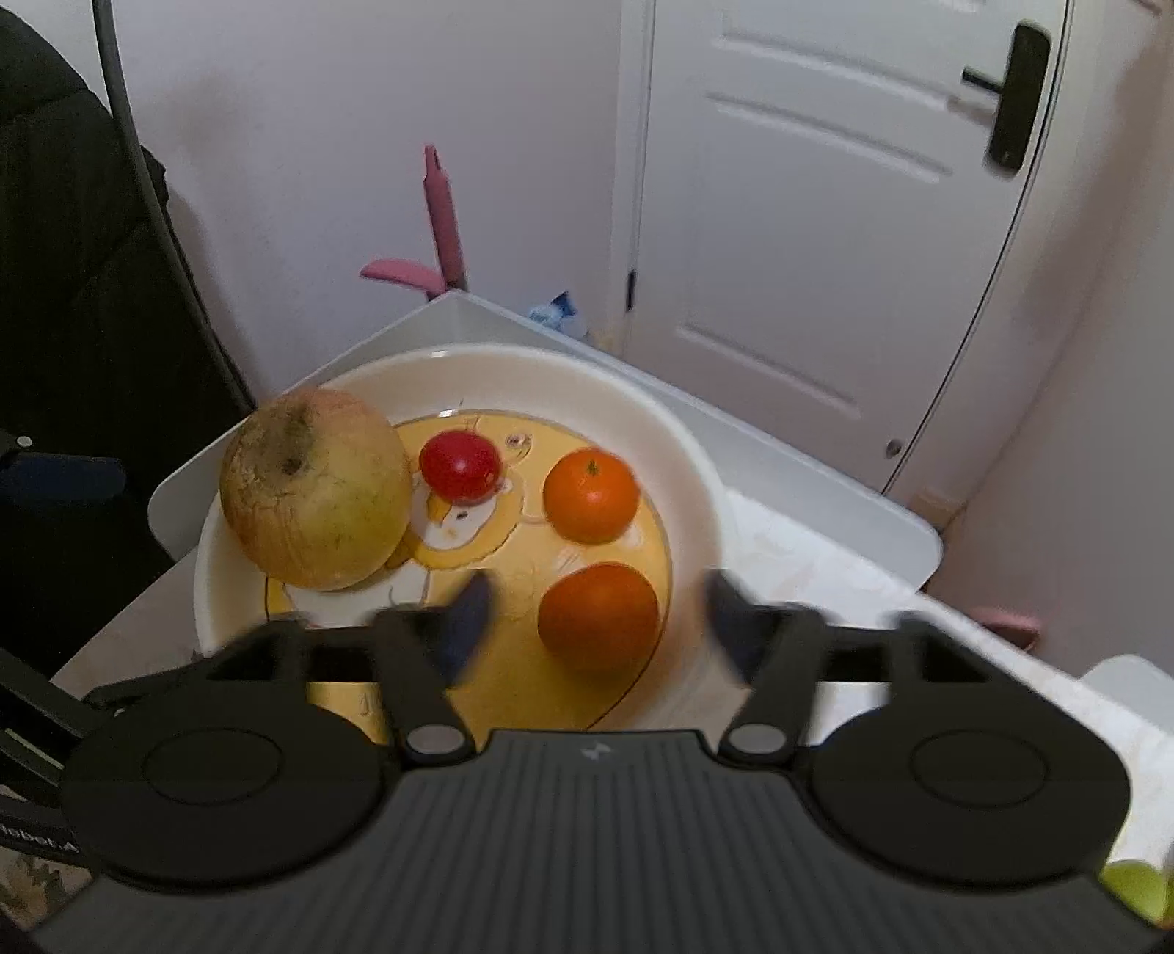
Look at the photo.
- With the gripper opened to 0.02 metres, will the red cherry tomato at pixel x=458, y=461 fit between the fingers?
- No
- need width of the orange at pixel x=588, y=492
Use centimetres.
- Probably around 3.6 centimetres.
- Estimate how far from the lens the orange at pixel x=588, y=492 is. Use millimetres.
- 198 millimetres or so.
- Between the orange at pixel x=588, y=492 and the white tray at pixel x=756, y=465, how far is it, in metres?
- 0.074 metres
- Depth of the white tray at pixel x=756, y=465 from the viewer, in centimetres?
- The white tray at pixel x=756, y=465 sits about 22.3 centimetres away.
